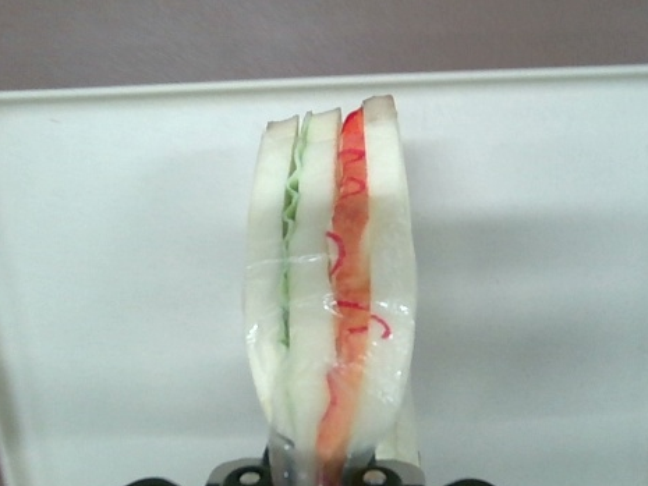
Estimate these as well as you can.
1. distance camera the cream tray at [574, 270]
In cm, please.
28.2
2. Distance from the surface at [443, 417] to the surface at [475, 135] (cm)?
15.7
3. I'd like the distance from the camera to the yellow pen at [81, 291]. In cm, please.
No yellow pen visible.
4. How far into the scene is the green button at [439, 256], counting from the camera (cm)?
Not in this picture.
